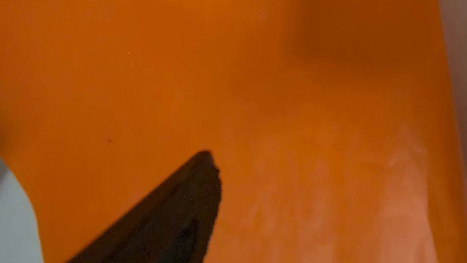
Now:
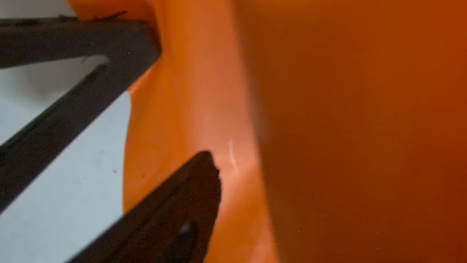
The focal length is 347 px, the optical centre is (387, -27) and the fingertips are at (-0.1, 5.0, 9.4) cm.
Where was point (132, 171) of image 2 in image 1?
[55, 243]
